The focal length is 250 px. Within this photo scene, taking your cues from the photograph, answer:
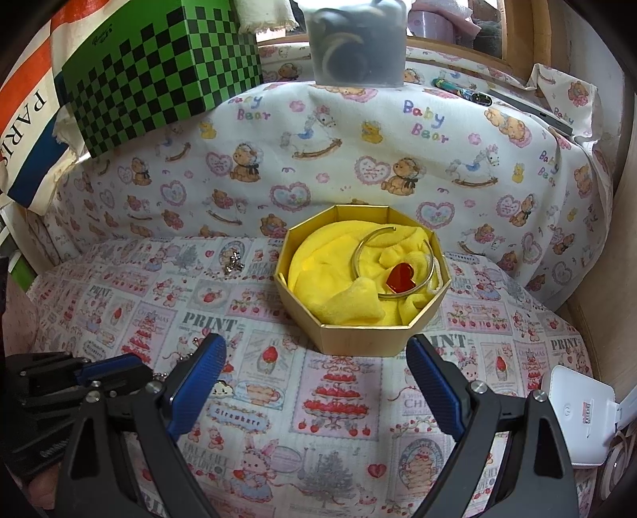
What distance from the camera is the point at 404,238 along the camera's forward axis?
18.5 centimetres

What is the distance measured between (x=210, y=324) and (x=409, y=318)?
15.0 centimetres

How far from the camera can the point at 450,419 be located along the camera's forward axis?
0.061 meters

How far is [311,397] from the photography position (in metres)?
0.138

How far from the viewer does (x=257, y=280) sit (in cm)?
20.7

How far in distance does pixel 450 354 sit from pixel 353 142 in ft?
0.547

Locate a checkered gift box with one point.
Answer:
[159, 68]

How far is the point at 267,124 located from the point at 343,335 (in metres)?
0.158

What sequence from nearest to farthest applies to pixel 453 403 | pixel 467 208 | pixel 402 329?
1. pixel 453 403
2. pixel 402 329
3. pixel 467 208

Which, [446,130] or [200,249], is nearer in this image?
[446,130]

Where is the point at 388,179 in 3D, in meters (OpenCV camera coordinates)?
(0.058, -0.073, 0.181)

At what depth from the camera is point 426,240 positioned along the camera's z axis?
177 mm

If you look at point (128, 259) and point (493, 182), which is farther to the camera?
point (128, 259)

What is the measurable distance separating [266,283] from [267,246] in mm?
46

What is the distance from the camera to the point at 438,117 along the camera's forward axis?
128mm

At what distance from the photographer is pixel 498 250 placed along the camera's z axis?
0.205 meters

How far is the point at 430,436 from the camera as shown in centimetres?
11.0

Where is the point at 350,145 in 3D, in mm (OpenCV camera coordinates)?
(25, -93, 165)
